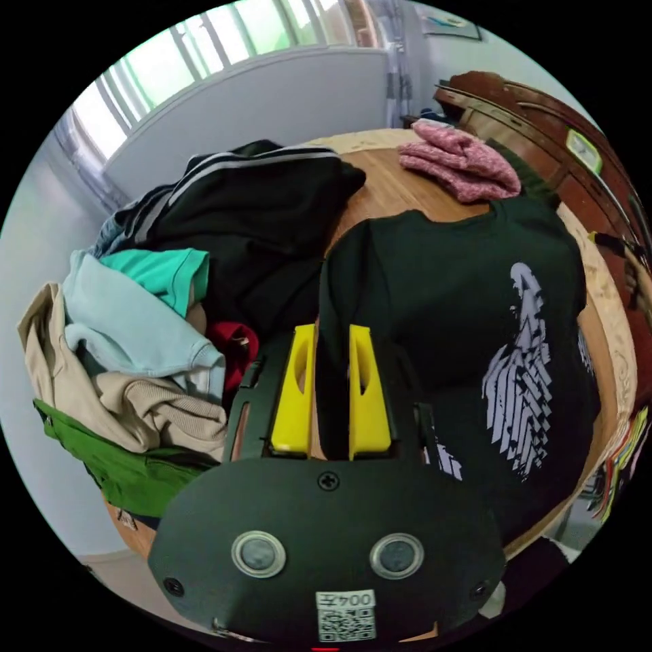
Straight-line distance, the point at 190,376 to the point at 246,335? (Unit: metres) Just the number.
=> 0.100
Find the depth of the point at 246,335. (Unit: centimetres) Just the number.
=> 25.5
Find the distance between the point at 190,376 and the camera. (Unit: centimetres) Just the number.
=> 17.1
